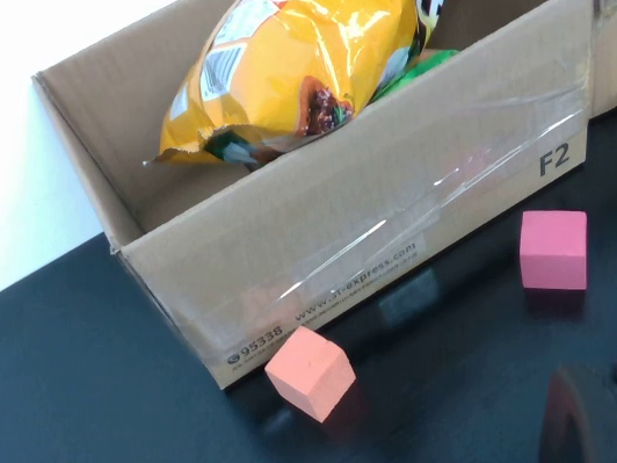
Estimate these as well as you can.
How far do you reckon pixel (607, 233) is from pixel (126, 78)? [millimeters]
That's roughly 359 millimeters.

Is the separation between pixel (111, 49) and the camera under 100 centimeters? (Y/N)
Y.

